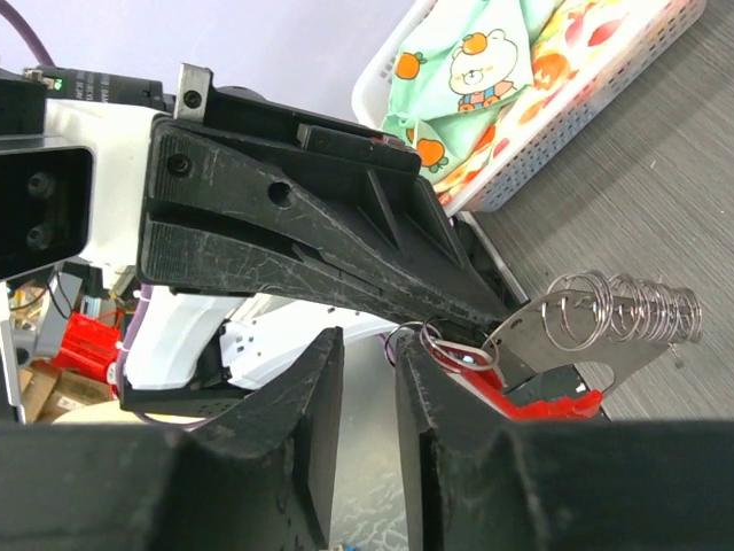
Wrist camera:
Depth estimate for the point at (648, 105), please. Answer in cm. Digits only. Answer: 46.7
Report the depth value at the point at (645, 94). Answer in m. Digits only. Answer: 0.471
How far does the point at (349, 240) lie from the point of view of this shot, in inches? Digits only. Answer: 6.1
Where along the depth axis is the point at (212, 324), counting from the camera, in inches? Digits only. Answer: 15.8
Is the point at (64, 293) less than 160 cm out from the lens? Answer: Yes
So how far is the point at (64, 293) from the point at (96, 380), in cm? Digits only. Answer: 242.9
